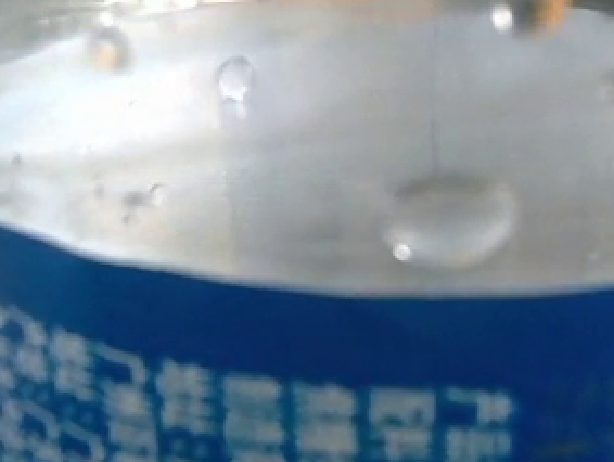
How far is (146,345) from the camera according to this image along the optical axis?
1.91 inches

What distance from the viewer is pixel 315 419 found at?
47mm

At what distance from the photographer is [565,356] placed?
1.78 inches

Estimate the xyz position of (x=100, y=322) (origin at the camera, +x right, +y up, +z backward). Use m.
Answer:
(-0.011, -0.005, -0.049)

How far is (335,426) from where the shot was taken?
0.047 meters

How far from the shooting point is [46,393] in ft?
0.172

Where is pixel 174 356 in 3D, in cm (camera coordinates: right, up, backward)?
(-0.7, -0.7, -4.8)

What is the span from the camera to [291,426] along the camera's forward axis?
0.047m

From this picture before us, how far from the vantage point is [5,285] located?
0.171ft

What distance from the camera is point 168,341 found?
0.158ft

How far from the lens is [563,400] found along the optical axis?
0.150 ft

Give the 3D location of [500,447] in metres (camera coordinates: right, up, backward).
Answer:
(0.010, -0.012, -0.046)
